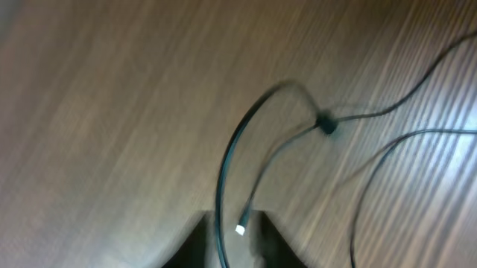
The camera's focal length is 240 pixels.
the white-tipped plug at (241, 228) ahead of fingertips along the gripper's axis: 0.150m
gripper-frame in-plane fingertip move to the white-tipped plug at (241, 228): 0.006m to the right and 0.160m down
